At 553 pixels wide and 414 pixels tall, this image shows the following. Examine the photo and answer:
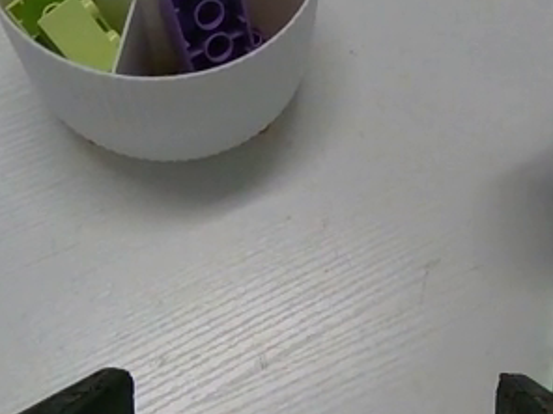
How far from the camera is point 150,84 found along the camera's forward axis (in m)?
0.309

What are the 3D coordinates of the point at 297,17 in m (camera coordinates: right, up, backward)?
(0.010, 0.079, -0.323)

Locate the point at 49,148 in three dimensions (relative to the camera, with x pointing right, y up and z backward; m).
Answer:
(-0.118, 0.029, -0.401)

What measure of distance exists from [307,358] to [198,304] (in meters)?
0.060

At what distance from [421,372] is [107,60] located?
0.668 ft

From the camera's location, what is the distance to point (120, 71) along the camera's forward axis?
313 mm

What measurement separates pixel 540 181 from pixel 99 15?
243mm

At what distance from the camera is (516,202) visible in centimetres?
39.7

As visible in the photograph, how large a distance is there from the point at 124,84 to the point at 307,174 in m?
0.123

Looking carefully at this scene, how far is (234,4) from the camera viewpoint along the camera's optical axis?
1.069ft

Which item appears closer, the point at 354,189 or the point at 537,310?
the point at 537,310

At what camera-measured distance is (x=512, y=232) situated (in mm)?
390

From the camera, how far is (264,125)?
1.251 feet

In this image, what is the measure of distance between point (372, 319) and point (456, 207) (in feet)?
0.263

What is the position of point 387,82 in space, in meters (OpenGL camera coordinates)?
(0.064, 0.070, -0.426)

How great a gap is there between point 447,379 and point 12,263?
22.4 centimetres

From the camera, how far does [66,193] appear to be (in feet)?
1.281

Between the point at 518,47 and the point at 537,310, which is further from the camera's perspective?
the point at 518,47

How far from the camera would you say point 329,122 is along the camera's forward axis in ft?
1.359

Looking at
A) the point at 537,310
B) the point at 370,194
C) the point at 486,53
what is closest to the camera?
the point at 537,310

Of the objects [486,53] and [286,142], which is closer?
[286,142]

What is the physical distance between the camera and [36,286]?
14.52 inches

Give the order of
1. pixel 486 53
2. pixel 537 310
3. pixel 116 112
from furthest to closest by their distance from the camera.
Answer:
1. pixel 486 53
2. pixel 537 310
3. pixel 116 112
